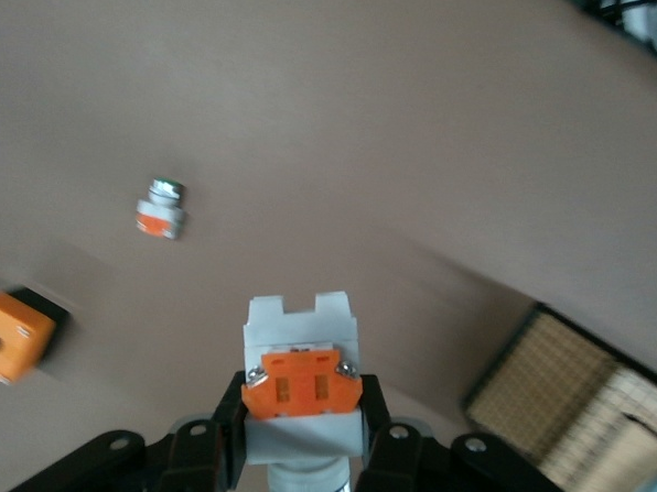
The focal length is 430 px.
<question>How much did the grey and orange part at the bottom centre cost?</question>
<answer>Can't tell from the photo.</answer>
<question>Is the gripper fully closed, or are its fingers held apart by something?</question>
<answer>Its fingers are held apart, gripping a part between them.</answer>
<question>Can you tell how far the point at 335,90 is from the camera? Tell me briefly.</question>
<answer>About 476 mm from the camera.</answer>
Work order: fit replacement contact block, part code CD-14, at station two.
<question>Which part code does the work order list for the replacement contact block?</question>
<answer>The work order lists part code CD-14.</answer>
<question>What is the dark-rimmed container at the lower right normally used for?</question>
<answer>Holding or storing items</answer>
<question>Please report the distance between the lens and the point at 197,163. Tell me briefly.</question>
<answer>Somewhere near 497 mm.</answer>
